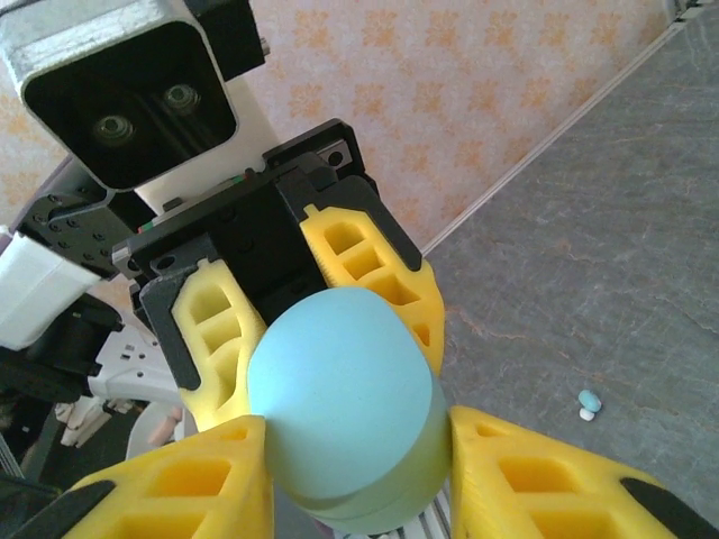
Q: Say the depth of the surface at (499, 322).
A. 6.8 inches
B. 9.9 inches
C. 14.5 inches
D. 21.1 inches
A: D.
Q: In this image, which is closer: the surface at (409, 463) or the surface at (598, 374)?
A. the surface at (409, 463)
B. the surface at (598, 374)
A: A.
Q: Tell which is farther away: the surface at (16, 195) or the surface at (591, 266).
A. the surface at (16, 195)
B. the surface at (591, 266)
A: A.
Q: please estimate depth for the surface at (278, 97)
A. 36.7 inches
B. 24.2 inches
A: B.
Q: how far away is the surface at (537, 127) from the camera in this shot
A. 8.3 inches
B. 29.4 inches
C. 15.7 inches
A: B.
